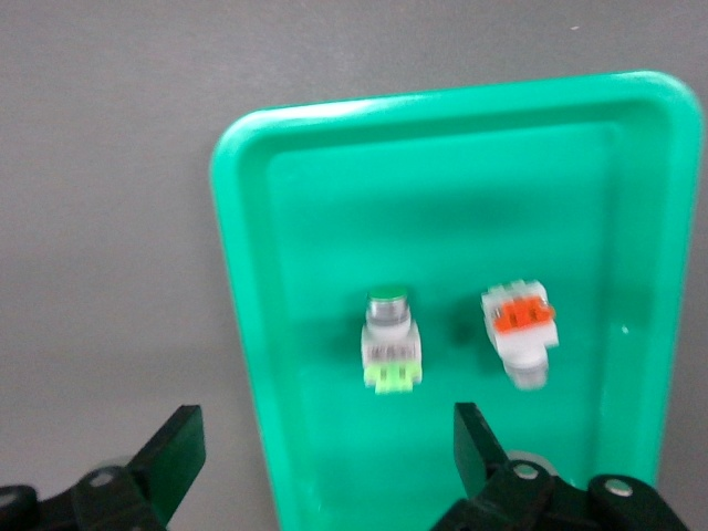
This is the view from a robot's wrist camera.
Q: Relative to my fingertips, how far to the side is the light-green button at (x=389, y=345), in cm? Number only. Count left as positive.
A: -3.0
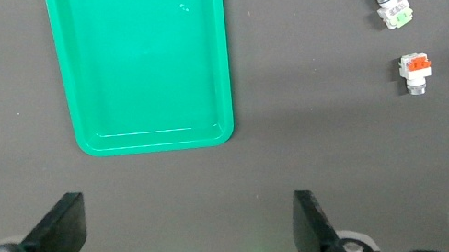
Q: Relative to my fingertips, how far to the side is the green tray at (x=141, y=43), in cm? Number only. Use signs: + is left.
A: 10.5
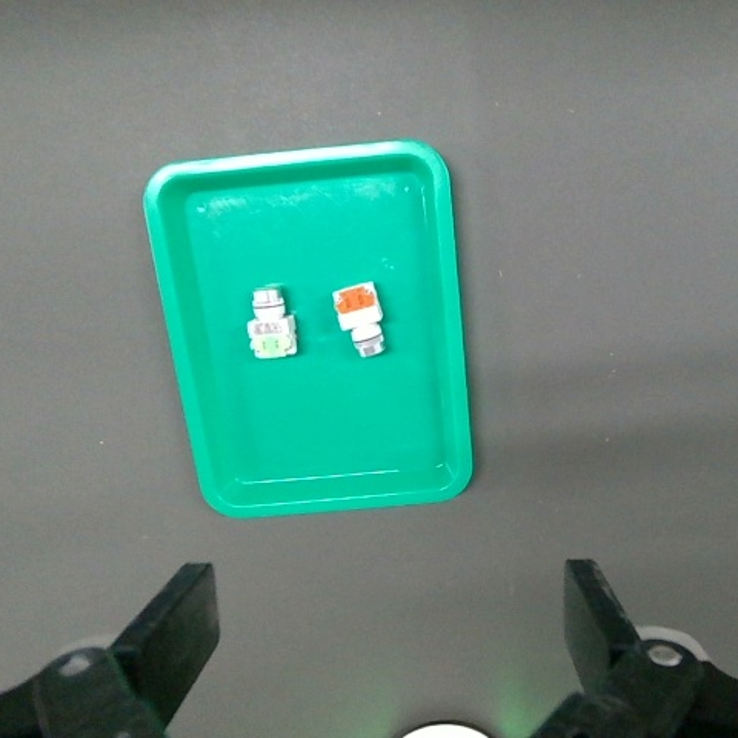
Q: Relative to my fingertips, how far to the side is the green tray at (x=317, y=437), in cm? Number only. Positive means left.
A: 10.2
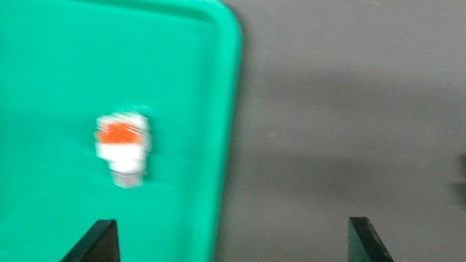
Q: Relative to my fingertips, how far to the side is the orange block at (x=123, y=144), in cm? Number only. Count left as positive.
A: 10.9
